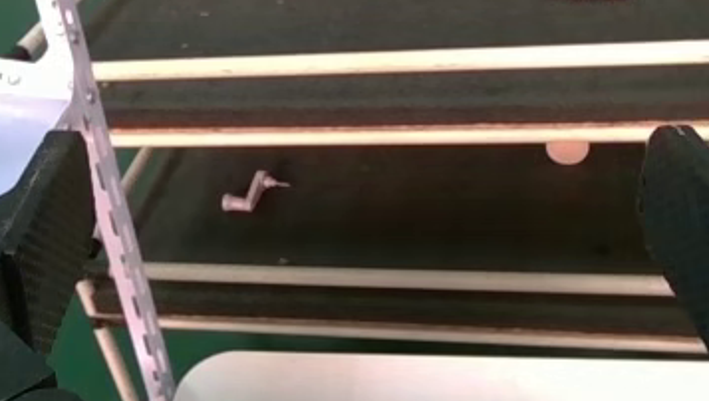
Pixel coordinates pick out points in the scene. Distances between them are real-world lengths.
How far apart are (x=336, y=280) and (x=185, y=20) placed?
514 millimetres

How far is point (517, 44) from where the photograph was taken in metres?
1.242

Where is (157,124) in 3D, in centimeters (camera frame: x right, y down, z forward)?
(-29.6, -11.6, 128.4)

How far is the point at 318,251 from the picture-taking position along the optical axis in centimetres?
157.6

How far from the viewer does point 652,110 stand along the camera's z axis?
1.142 metres

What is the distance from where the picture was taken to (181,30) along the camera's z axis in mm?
1431

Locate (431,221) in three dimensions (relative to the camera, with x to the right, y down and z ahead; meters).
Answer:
(0.140, 0.035, 1.611)

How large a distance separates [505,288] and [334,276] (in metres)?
0.279

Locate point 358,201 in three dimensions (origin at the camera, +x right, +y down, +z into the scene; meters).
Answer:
(0.006, -0.001, 1.677)

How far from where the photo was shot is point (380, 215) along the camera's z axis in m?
1.636

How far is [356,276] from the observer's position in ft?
4.788

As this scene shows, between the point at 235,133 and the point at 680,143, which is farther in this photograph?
the point at 235,133

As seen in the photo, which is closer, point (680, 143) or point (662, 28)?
point (680, 143)

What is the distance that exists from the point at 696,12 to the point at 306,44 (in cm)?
56.8

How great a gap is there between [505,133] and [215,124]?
1.378 feet

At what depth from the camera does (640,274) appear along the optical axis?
4.813 ft

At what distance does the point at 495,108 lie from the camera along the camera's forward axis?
3.871 feet

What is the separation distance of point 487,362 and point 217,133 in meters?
0.604

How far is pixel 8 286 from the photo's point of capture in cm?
11.9

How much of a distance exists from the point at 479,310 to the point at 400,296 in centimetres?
13.0
